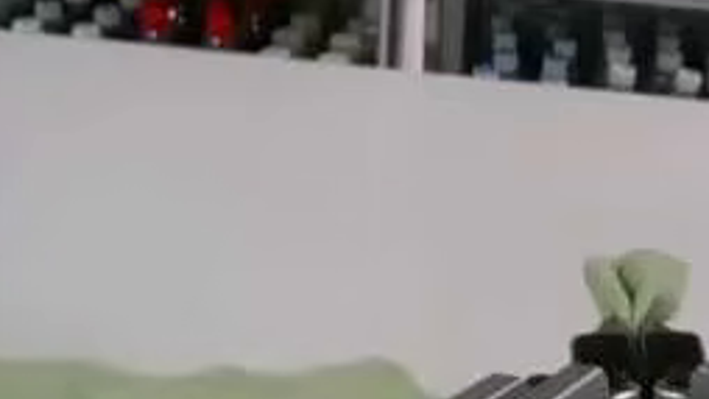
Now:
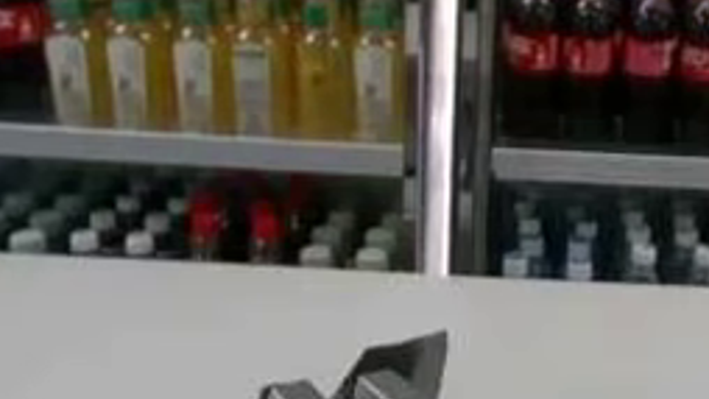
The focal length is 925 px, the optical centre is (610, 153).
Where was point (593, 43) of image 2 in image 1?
out of view
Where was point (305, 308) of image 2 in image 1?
[217, 92]
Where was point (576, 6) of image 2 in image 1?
out of view
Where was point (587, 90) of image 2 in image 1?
out of view
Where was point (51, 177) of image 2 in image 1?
out of view
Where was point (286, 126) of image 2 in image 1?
out of view
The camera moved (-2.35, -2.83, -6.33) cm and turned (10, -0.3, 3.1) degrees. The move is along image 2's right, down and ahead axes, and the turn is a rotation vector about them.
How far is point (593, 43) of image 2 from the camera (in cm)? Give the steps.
Match in image 1: out of view, so can't triangulate
Estimated depth ≈ 112.9 cm
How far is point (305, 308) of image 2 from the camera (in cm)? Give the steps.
Match in image 1: (217, 92)
Lens distortion: small
Corrected for the turn = (217, 92) rotated by (-10, 0.3, -3.1) degrees = (222, 275)
Disparity in x = 222 - 305 = -83 px
Pixels from centre = 222 - 610 = -388 px
Depth = (focal length · move right - pixels from centre · move ahead) / disparity = (925 · (-2.35) - (-388) · (-6.33)) / (-83) = (-2173.75 - 2456.04) / (-83) = -4629.79 / (-83) = 55.8 cm
